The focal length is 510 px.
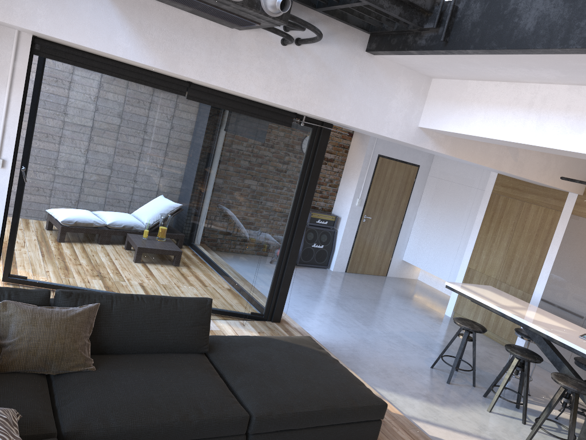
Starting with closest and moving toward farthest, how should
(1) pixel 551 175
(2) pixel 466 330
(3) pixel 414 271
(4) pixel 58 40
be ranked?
(4) pixel 58 40 < (2) pixel 466 330 < (1) pixel 551 175 < (3) pixel 414 271

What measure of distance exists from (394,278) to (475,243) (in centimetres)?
219

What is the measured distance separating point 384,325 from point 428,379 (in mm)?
1400

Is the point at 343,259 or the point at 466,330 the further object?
the point at 343,259

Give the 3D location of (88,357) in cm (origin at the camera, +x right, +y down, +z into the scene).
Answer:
(-110, 69, 272)

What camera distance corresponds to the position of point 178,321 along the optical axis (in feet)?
10.4

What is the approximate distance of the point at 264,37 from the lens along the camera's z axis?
3729 mm

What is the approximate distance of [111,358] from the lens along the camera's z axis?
2914 mm

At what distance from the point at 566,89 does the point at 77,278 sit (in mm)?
4280

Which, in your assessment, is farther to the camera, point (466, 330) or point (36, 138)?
point (466, 330)

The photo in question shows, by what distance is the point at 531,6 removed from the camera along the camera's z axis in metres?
2.95

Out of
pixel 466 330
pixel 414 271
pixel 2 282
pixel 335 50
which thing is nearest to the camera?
pixel 335 50

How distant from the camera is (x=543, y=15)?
2876 millimetres

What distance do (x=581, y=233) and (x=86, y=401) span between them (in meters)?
6.06

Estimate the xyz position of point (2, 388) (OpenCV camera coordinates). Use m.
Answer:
(-1.35, 0.75, 2.37)

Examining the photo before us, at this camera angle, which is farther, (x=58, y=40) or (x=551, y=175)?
(x=551, y=175)

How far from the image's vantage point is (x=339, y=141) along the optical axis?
342 inches

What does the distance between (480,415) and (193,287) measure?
9.74ft

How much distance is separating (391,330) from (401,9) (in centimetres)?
416

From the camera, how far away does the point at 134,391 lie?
262 centimetres

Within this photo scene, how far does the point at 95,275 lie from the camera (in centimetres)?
466

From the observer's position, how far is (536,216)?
6.85 meters

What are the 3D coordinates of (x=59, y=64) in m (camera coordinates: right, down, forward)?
(-1.94, -1.35, 4.20)
